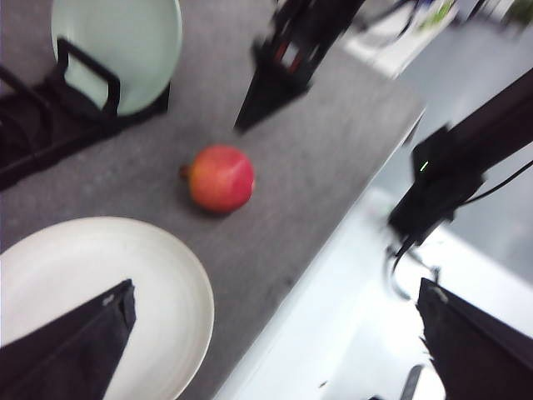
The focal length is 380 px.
Going by the picture, should the white plate located at (x=72, y=260) be shifted right or left to make it less off-centre?
right
If this image were displayed mirrored, would the part of the white plate located at (x=72, y=260) show up on the right or left half?
right
